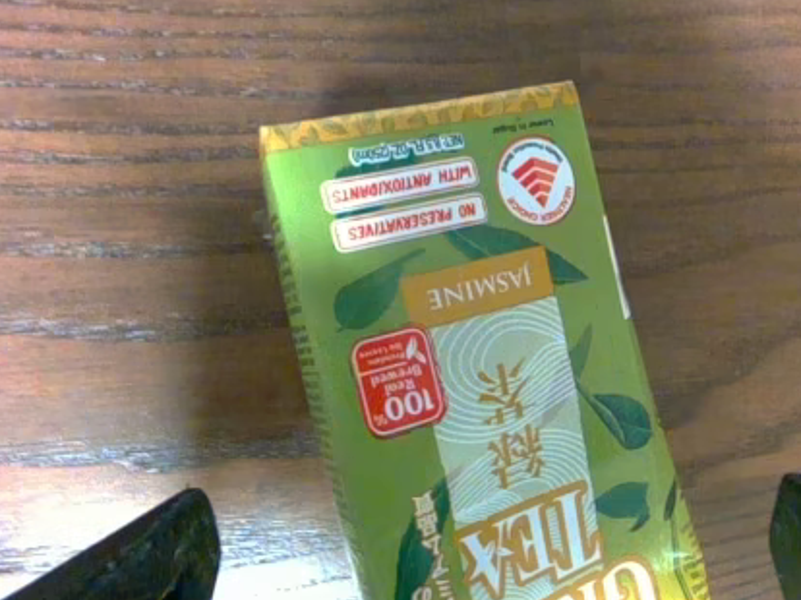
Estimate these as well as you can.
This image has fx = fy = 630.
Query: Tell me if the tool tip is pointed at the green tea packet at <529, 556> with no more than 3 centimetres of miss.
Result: Yes.
